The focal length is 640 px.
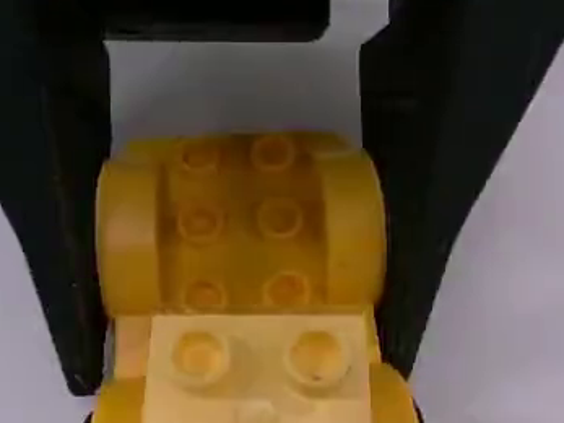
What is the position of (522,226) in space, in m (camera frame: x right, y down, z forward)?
(0.059, 0.004, 0.159)

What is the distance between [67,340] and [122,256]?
0.069ft

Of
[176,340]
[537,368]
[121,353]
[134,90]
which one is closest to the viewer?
[176,340]

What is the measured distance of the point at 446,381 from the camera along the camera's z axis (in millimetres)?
139

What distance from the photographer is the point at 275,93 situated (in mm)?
175

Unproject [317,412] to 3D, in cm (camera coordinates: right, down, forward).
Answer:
(0.5, 2.9, 8.9)

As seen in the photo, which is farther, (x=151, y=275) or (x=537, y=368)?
(x=537, y=368)

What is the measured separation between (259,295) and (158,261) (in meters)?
0.020

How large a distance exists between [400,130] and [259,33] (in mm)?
39

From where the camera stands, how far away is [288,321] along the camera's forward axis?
0.316 ft

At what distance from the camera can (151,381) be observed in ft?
0.298

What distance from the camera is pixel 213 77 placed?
17.6cm

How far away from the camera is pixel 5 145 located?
0.331 feet

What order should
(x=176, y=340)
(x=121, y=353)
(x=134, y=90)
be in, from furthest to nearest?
(x=134, y=90), (x=121, y=353), (x=176, y=340)

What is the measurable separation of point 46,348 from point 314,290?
62 millimetres

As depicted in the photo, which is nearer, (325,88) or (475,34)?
(475,34)

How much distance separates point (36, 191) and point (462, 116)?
71mm

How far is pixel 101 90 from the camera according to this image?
0.439 feet

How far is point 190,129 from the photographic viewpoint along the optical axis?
16.9 centimetres

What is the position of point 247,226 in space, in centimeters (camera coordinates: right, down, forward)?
(-0.7, 0.3, 12.6)

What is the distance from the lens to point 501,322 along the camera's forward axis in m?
0.147

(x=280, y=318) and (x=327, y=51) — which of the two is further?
(x=327, y=51)

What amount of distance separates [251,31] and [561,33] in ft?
0.204
